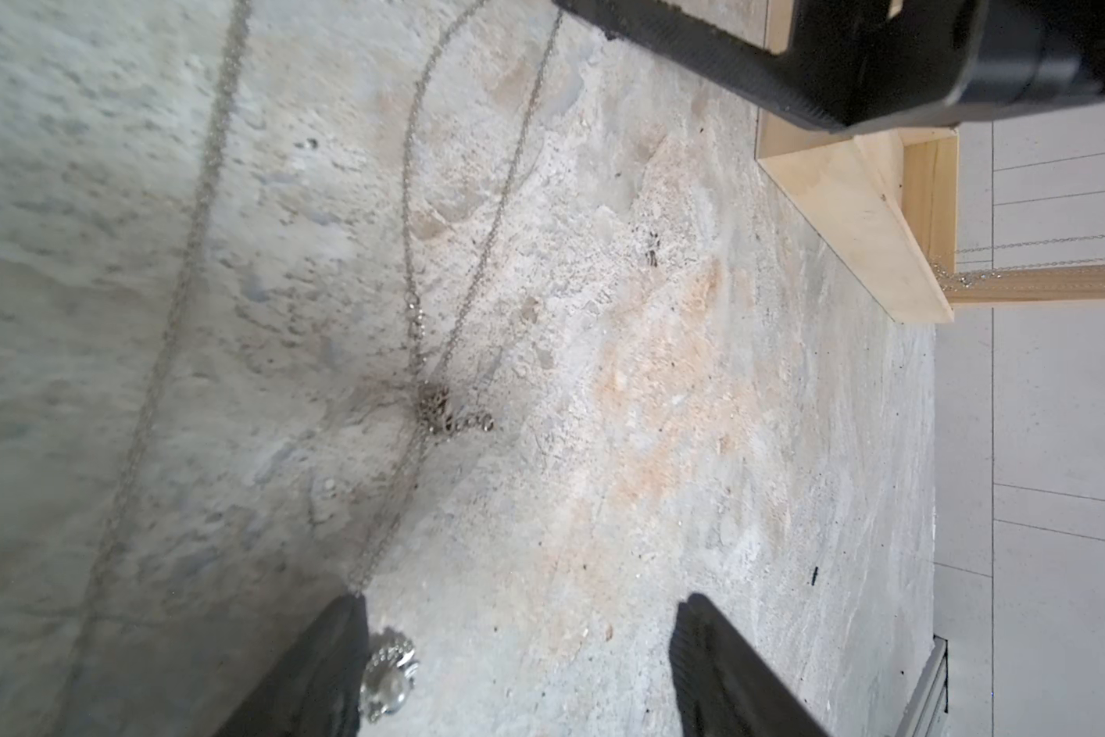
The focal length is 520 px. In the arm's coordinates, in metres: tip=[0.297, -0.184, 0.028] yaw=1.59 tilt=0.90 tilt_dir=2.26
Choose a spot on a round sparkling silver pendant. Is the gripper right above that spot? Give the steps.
Round sparkling silver pendant: pixel (388, 667)
Spot straight below the gripper: (439, 570)
Gap right in the image ≈ -0.012 m
Gap up in the image ≈ -0.014 m
Image right, in the arm's axes = (cos(yaw), sin(yaw)) = (cos(1.59), sin(1.59)) = (-0.019, 1.000)
Image up, in the arm's axes = (-sin(yaw), cos(yaw)) = (-1.000, -0.019)
Move = gap right · image right + gap up · image up = -0.012 · (-0.019, 1.000) + (-0.014) · (-1.000, -0.019) = (0.014, -0.012) m
Goal = tip + move = (0.297, -0.184) + (0.014, -0.012) = (0.311, -0.196) m
Distance to move = √(0.014² + (-0.012)²) = 0.018 m
Lined up (within 0.02 m)? 0.018 < 0.02, so yes
